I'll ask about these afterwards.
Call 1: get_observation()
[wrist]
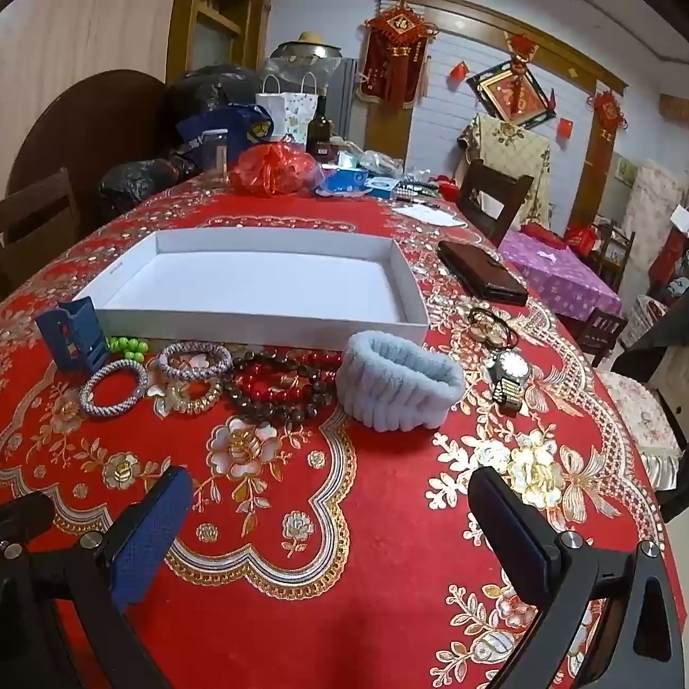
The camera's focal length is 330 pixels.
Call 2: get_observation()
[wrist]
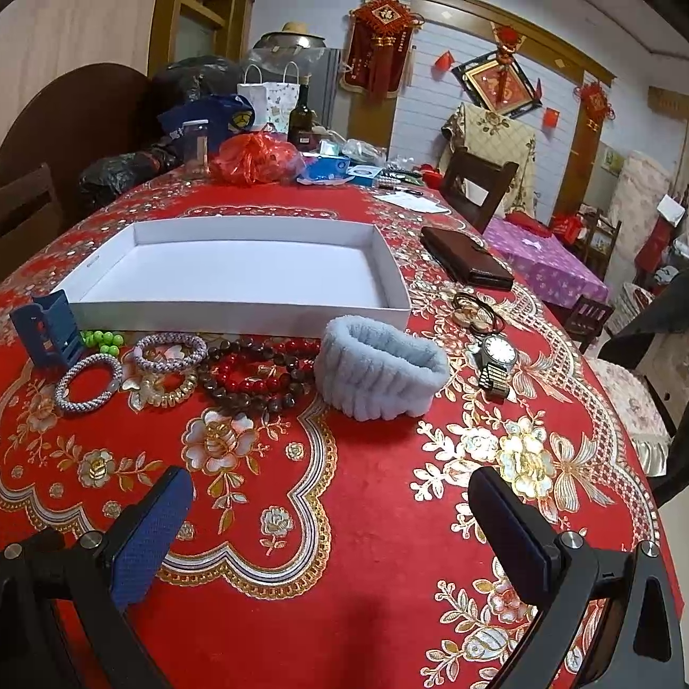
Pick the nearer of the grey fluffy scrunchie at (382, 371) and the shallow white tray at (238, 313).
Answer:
grey fluffy scrunchie
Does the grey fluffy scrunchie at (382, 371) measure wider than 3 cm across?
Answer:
yes
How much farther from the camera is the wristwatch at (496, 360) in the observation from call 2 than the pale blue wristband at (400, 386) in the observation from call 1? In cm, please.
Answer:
6.0
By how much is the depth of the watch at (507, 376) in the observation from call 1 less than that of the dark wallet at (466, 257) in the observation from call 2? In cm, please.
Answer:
13.7
